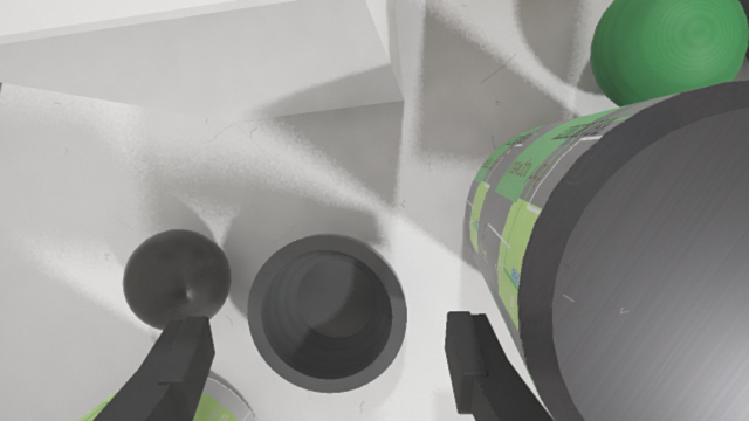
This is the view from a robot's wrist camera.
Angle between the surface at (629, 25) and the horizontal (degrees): 50 degrees
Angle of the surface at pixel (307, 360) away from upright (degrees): 13 degrees
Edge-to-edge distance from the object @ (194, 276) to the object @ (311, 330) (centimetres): 1.0 centimetres
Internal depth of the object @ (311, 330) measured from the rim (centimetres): 2.1 centimetres
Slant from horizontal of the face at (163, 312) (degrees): 25 degrees
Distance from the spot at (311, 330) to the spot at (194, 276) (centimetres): 5.1 centimetres
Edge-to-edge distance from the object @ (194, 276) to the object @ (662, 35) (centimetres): 13.9 centimetres
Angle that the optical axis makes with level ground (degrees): 82 degrees
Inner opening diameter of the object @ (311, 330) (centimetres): 4.5 centimetres
